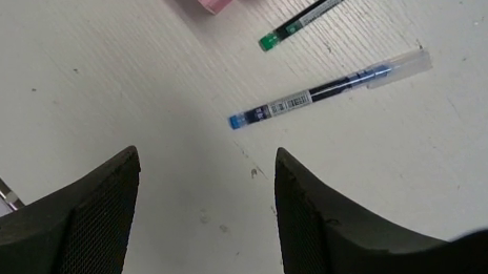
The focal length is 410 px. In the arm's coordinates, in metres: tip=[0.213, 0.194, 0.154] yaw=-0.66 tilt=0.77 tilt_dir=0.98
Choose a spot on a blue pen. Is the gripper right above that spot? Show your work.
Blue pen: pixel (328, 92)
Going straight down, the gripper lands at: (227, 110)
Offset right in the picture ≈ 0.069 m
Offset up in the picture ≈ 0.014 m
Picture right, in the arm's axes = (cos(yaw), sin(yaw)) = (cos(-0.66), sin(-0.66)) = (0.790, -0.613)
Picture up, in the arm's axes = (-sin(yaw), cos(yaw)) = (0.613, 0.790)
Move = offset right · picture right + offset up · picture up = 0.069 · (0.790, -0.613) + 0.014 · (0.613, 0.790) = (0.063, -0.031) m
New position = tip + move = (0.213, 0.194) + (0.063, -0.031) = (0.276, 0.163) m
Length of the move = √(0.063² + (-0.031)²) = 0.070 m
Lined up (within 0.02 m)? 0.070 ≥ 0.02, so no
